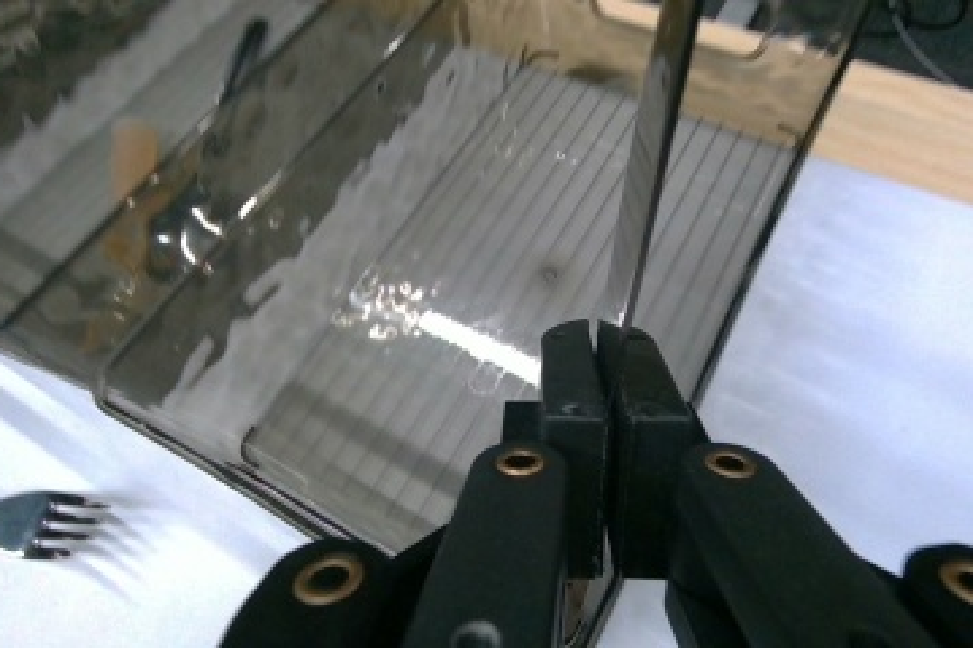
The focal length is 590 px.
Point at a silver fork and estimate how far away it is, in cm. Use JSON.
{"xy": [36, 519], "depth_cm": 22.4}
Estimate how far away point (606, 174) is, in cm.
28.0
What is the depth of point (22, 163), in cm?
30.1
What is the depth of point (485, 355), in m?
0.244
